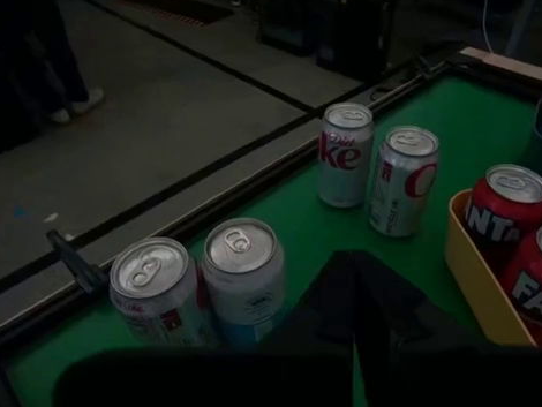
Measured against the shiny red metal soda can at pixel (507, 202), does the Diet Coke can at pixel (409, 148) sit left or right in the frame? left
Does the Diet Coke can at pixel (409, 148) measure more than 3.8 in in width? no
